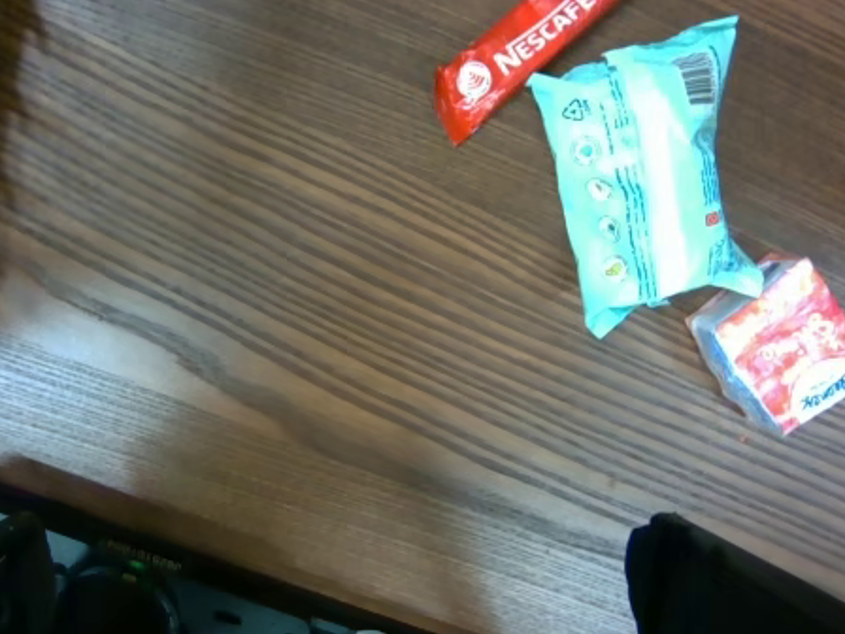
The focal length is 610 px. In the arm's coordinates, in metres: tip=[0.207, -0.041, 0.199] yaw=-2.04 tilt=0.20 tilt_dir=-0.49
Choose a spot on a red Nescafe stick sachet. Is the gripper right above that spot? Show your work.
Red Nescafe stick sachet: at (491, 70)
Where the gripper would land: (345, 287)
Gap right in the image ≈ 0.063 m
Gap up in the image ≈ 0.098 m
Image right, in the arm's axes = (cos(yaw), sin(yaw)) = (cos(-2.04), sin(-2.04)) = (-0.452, -0.892)
Image up, in the arm's axes = (-sin(yaw), cos(yaw)) = (0.892, -0.452)
Move = gap right * image right + gap up * image up = 0.063 * (-0.452, -0.892) + 0.098 * (0.892, -0.452) = (0.059, -0.100) m
Goal = tip + move = (0.207, -0.041) + (0.059, -0.100) = (0.266, -0.141) m
Length of the move = sqrt(0.059^2 + (-0.100)^2) = 0.116 m
Lined up (within 0.02 m)? 0.116 >= 0.02, so no
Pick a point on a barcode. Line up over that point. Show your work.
Barcode: at (696, 70)
Where the gripper would land: (345, 287)
Gap right in the image ≈ 0.142 m
Gap up in the image ≈ 0.096 m
Image right, in the arm's axes = (cos(yaw), sin(yaw)) = (cos(-2.04), sin(-2.04)) = (-0.452, -0.892)
Image up, in the arm's axes = (-sin(yaw), cos(yaw)) = (0.892, -0.452)
Move = gap right * image right + gap up * image up = 0.142 * (-0.452, -0.892) + 0.096 * (0.892, -0.452) = (0.021, -0.170) m
Goal = tip + move = (0.207, -0.041) + (0.021, -0.170) = (0.228, -0.211) m
Length of the move = sqrt(0.021^2 + (-0.170)^2) = 0.171 m
Lined up to begin with (within 0.02 m)? 0.171 >= 0.02, so no
